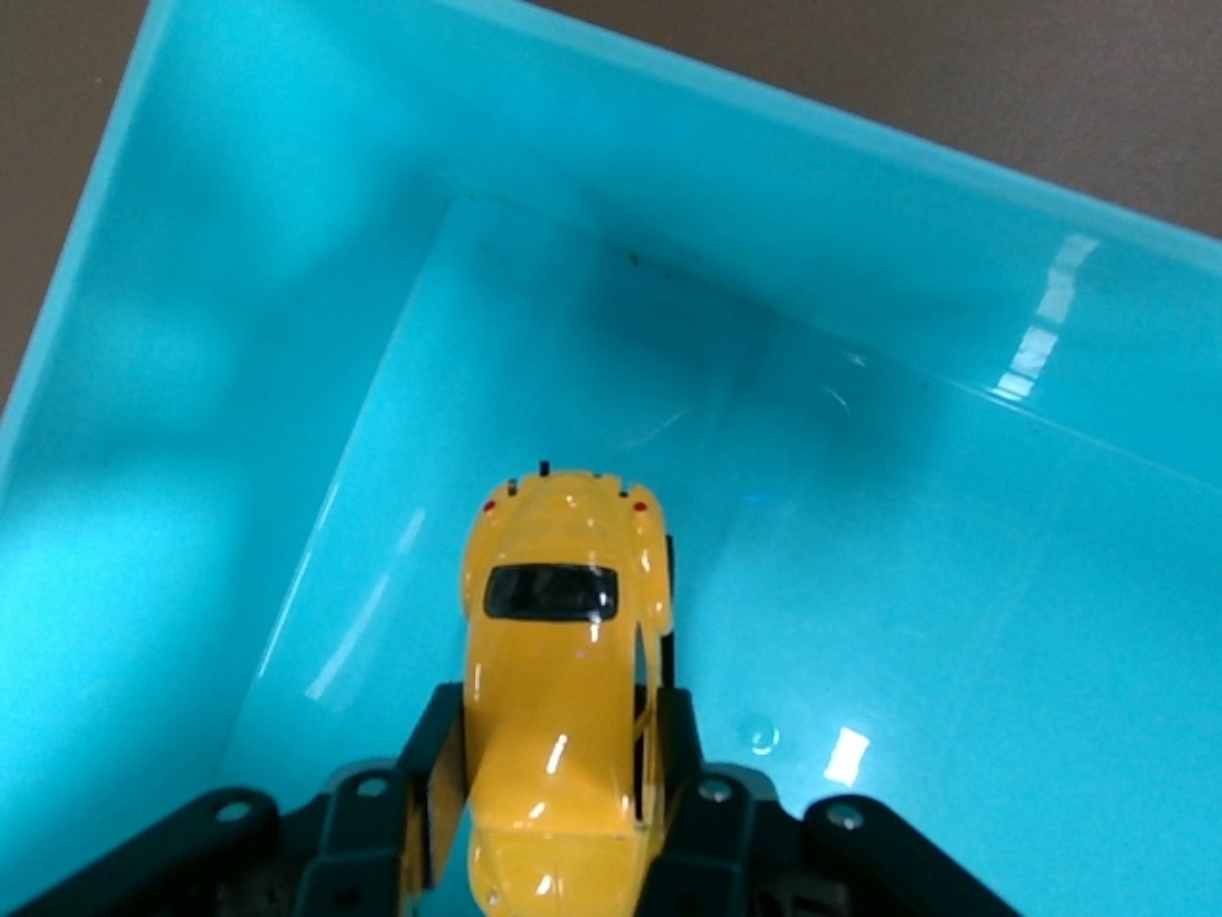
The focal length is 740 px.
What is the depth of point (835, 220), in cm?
14.2
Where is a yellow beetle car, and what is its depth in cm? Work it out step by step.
Location: (566, 564)
Edges: (464, 689), (655, 689)
Span in the image = 655 - 464 = 191 px
True span: about 3.7 cm
Depth = focal length * true span / span in the image = 740 * 3.7 / 191 = 14.3 cm
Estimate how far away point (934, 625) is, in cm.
19.5
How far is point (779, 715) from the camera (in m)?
0.203
